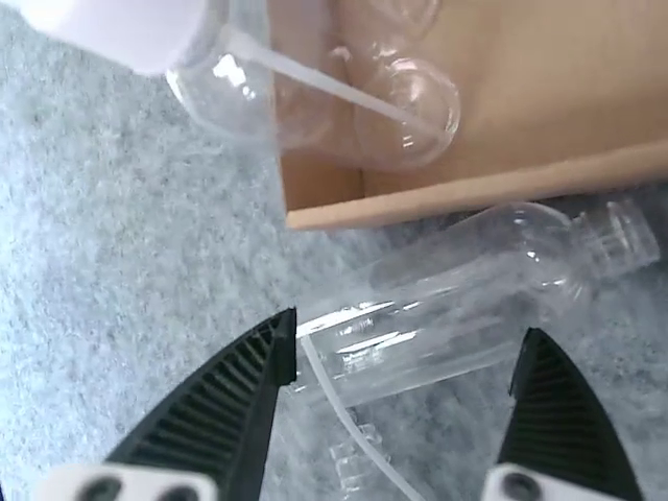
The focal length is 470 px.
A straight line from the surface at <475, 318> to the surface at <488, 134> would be 7 centimetres long.
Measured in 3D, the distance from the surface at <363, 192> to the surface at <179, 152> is 12 centimetres.
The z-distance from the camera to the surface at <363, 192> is 20 centimetres.
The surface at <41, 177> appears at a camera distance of 33 centimetres.
